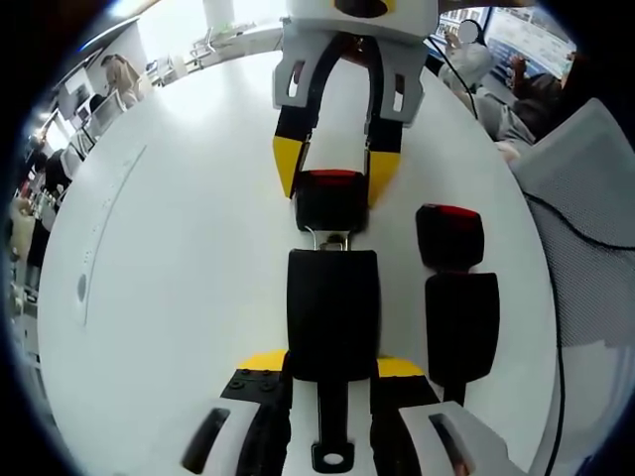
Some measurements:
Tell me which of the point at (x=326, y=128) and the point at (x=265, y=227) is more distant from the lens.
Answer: Looks like the point at (x=326, y=128).
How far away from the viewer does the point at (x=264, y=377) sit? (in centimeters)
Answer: That's 8 cm.
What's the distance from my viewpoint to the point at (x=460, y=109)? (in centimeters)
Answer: 25 cm, roughly.
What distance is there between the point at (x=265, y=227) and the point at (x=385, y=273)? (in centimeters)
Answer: ~9 cm
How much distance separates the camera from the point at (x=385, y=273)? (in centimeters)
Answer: Looks like 14 cm.
